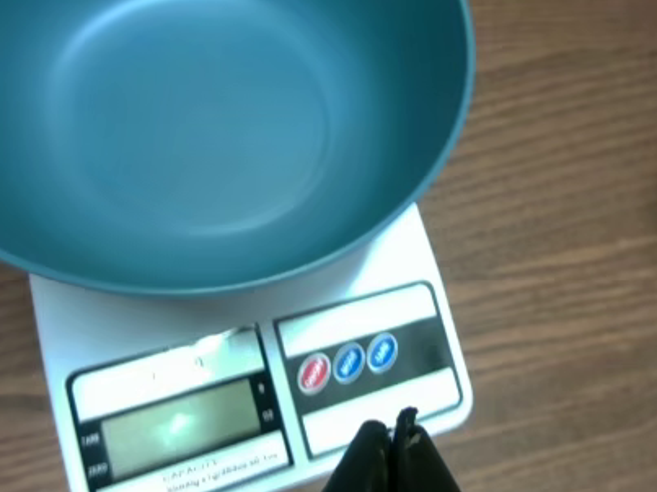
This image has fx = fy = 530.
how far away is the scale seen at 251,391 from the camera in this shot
about 0.203 m
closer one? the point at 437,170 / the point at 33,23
the point at 437,170
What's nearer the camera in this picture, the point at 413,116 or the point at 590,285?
the point at 413,116
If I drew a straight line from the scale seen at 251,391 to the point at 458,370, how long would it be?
about 0.084 m
